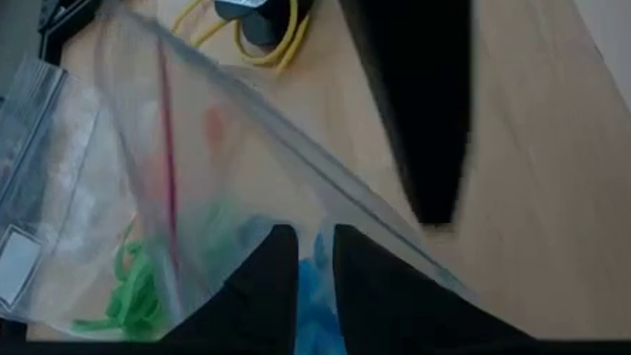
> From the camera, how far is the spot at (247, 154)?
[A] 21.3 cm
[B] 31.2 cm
[B] 31.2 cm
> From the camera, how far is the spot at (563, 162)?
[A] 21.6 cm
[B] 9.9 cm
[A] 21.6 cm
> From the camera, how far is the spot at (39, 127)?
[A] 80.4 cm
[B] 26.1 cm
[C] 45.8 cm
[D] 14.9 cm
[B] 26.1 cm
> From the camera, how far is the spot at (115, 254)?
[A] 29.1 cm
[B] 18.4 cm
[A] 29.1 cm
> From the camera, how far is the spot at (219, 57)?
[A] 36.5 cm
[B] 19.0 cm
[A] 36.5 cm
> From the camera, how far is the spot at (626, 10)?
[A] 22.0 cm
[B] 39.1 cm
[A] 22.0 cm
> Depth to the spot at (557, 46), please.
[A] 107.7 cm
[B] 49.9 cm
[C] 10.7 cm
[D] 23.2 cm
[D] 23.2 cm
